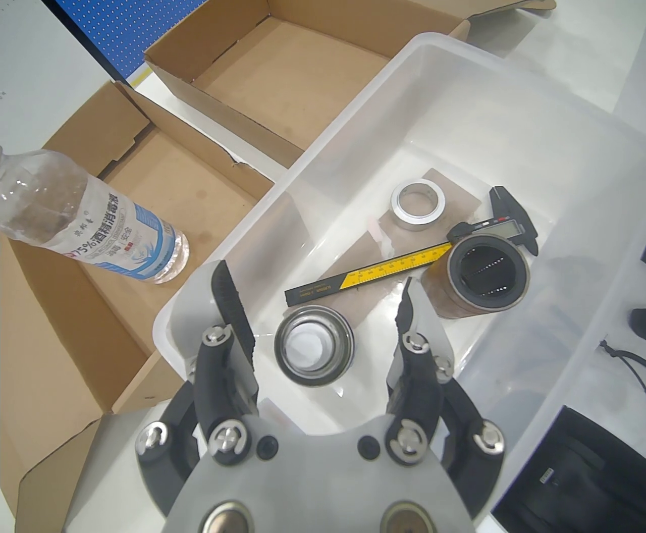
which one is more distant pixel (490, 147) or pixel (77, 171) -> Pixel (490, 147).
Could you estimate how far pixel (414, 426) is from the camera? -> Roughly 6.2 centimetres.
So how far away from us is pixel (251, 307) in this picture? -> Roughly 22.8 centimetres.
